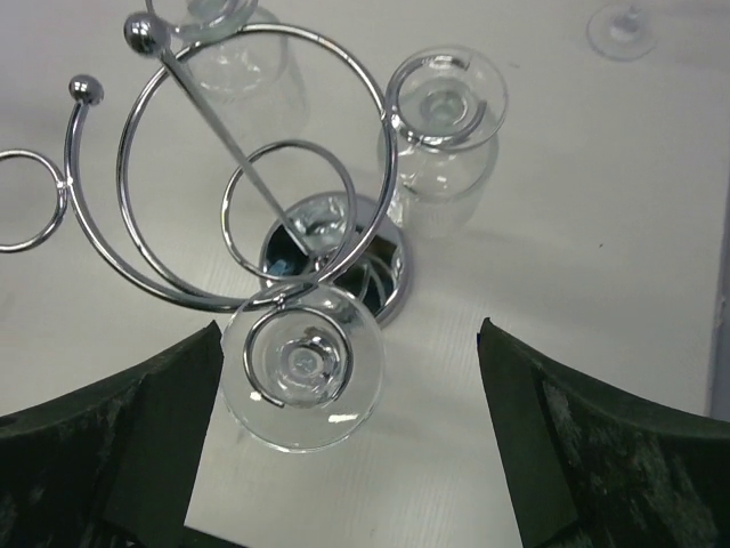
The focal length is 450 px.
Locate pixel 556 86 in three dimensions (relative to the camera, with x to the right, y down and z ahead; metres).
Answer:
(0.195, -0.197, 0.460)

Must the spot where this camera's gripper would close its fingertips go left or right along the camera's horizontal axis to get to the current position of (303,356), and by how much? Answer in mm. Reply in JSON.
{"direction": "left", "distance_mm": 21}

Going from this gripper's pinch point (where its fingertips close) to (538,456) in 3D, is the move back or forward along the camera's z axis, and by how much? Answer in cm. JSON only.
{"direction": "back", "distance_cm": 5.1}

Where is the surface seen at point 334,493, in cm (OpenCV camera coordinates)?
(-2.9, 19.0, 38.9)

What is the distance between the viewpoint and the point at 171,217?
18.21 inches

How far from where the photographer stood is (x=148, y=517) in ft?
0.32

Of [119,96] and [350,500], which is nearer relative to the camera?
[350,500]

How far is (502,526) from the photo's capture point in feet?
1.22

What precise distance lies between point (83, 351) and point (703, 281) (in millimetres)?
591

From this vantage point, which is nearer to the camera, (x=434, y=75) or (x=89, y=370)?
(x=434, y=75)

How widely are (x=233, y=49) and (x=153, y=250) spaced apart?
28.4cm

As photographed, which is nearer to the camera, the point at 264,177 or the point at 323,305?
the point at 323,305

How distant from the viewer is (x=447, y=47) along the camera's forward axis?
48.2 cm

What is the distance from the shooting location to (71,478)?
7.3 cm

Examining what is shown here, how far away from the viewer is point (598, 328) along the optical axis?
402 millimetres

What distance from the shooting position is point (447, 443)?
0.39m

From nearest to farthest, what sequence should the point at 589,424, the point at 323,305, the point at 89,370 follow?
the point at 589,424
the point at 323,305
the point at 89,370

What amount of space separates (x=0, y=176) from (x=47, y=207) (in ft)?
0.24

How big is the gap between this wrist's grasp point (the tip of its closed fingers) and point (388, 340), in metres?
0.27

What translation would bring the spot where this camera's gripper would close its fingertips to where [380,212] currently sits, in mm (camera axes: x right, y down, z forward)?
(12, -48, 53)

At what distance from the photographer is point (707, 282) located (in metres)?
0.40

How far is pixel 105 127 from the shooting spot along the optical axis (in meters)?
0.49

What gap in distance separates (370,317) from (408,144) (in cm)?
8.4

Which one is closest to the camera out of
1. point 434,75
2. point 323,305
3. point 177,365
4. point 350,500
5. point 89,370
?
point 177,365

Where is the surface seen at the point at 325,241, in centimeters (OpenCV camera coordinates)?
(-4.1, -3.4, 43.4)

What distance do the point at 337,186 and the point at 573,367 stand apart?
281 mm

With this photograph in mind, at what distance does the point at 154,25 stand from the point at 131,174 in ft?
1.27
